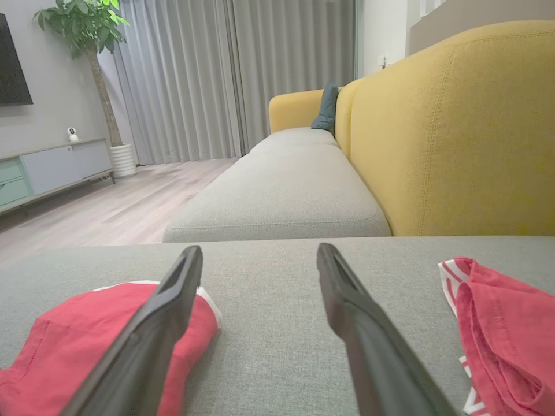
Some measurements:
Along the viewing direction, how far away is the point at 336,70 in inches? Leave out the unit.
138.9
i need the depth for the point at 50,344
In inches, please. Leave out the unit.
8.6
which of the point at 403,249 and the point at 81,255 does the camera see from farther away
point at 81,255
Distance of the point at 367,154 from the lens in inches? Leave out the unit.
40.6
